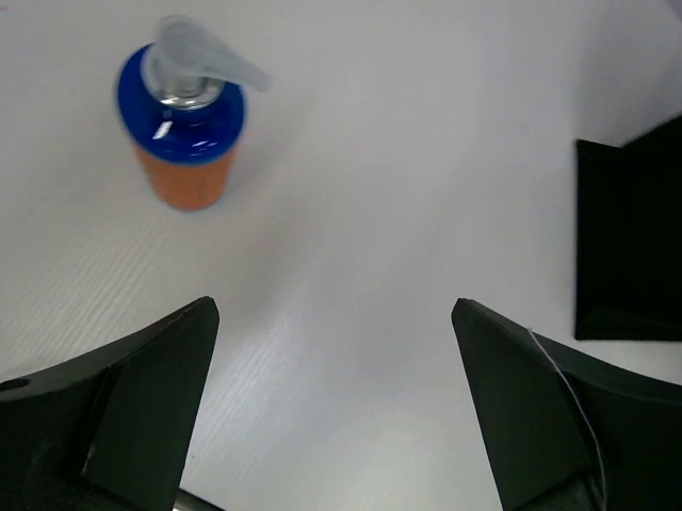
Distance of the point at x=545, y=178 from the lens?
41.7 cm from the camera.
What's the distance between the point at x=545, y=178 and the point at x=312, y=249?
Roughly 25.4 cm in a straight line.
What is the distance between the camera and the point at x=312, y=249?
Somewhere near 33.1 cm.
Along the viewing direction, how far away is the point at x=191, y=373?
Somewhere near 12.6 cm.
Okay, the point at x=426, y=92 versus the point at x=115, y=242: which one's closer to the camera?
The point at x=115, y=242 sits closer.
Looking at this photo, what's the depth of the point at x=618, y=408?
6.3 cm from the camera.
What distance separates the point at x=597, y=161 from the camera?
It's 41.1 cm away.
